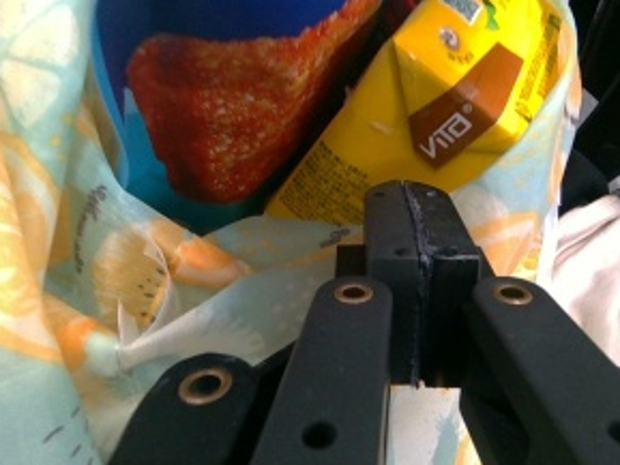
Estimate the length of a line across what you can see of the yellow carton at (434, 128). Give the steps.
Actual size ≈ 3.4 cm
Edge pixels: (367, 73), (483, 168)
Size in the image = √((483 − 367)² + (168 − 73)²) = 150 px
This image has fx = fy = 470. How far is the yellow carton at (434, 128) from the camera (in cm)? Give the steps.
Distance = focal length × actual size / size in the image = 470 × 3.4 / 150 = 10.7 cm
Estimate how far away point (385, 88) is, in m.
0.104
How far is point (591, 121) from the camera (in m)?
0.459
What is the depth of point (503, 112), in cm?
10.0
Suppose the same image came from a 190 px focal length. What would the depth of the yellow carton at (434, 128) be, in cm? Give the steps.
Distance = focal length × actual size / size in the image = 190 × 3.4 / 150 = 4.3 cm
